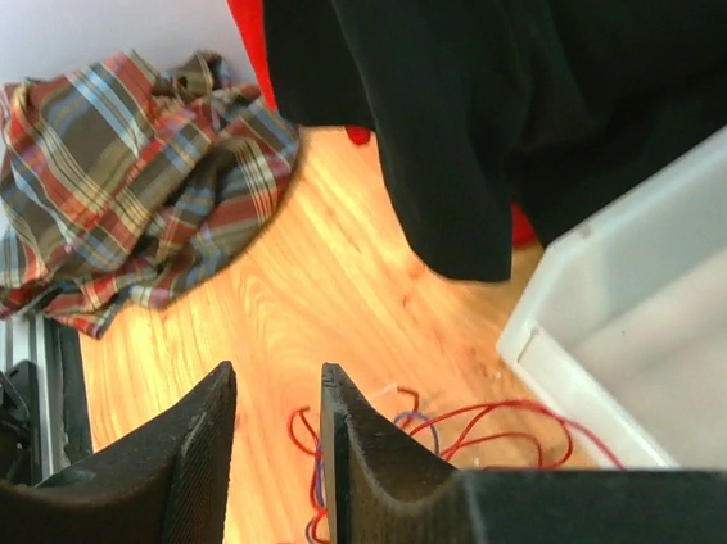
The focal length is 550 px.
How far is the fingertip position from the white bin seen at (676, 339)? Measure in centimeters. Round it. approximately 23 centimeters
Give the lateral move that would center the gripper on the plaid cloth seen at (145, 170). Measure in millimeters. left by 118 millimeters
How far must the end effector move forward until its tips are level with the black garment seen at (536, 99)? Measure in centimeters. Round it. approximately 13 centimeters
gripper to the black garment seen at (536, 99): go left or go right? right
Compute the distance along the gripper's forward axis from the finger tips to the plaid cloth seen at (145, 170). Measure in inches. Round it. approximately 11 inches
